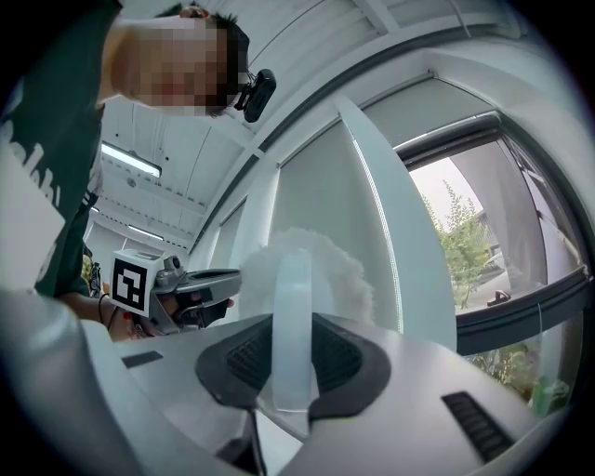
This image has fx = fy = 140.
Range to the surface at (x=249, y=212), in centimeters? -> 103.1 cm
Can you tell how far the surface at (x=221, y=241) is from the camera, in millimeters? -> 2158 mm
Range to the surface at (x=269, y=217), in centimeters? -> 110.4 cm
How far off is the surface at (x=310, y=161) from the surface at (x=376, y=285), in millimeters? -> 970 mm
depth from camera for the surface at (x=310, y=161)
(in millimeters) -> 993 mm
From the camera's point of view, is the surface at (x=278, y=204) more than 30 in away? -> yes
